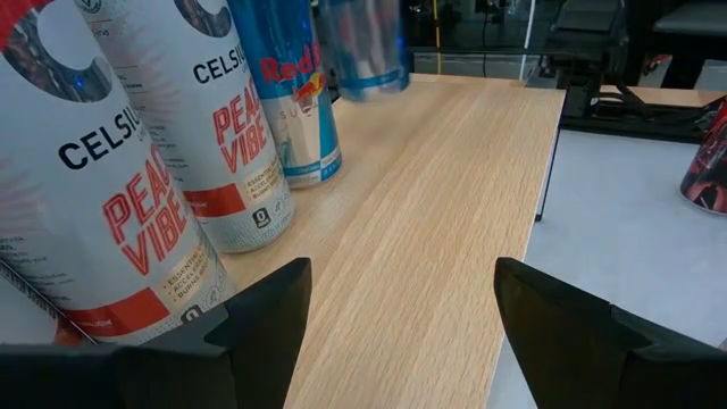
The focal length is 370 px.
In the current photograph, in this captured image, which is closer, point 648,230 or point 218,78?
point 218,78

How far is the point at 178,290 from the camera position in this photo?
0.468ft

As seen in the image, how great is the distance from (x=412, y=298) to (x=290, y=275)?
9.0 centimetres

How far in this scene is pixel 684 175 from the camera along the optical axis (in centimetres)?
42.2

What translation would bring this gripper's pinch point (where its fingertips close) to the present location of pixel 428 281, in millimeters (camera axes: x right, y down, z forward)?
(19, 15, 63)

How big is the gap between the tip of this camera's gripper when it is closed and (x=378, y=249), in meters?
0.084

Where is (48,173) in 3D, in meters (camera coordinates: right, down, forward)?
(-0.086, -0.009, 0.098)

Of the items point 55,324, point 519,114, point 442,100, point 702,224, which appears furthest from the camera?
point 702,224

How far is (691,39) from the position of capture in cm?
64.3

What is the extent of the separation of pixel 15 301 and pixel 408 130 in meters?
0.243

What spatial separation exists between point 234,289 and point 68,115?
4.28 inches

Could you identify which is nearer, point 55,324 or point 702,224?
point 55,324

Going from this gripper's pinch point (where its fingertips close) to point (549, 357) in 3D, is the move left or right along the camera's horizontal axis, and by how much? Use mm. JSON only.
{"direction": "right", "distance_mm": 29}

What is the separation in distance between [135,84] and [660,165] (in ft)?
1.765

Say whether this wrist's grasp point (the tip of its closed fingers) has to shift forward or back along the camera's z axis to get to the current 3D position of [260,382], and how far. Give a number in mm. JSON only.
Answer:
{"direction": "back", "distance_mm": 40}

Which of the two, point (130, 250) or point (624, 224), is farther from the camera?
point (624, 224)

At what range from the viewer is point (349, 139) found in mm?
290

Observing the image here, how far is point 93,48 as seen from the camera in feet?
0.341

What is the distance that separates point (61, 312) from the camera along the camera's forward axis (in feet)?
0.404

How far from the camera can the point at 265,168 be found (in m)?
0.184

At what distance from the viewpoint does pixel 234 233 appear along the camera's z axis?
0.618 ft

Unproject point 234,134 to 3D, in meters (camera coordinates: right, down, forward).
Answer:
(-0.059, -0.033, 0.163)

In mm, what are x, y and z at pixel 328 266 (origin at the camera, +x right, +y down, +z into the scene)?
(-19, 30, 188)

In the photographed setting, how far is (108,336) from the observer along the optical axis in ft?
0.436

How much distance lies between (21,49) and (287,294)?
0.086 meters

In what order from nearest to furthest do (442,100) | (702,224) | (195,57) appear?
(195,57) < (442,100) < (702,224)

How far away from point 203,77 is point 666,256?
0.411m
